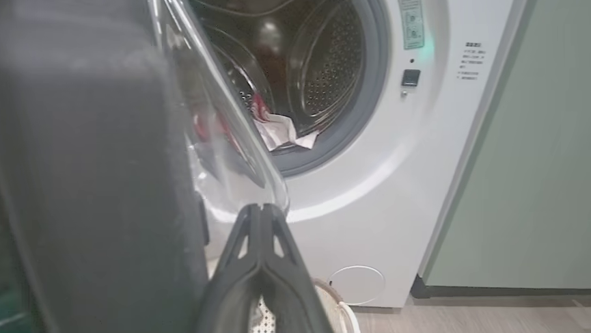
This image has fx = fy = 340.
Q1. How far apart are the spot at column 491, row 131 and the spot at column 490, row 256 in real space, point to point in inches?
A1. 10.6

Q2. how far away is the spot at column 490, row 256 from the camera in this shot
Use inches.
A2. 25.7

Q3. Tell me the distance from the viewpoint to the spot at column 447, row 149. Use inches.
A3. 20.6

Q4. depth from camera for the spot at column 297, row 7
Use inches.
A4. 19.4

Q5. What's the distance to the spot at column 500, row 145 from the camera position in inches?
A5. 21.3

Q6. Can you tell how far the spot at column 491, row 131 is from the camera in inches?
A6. 20.8

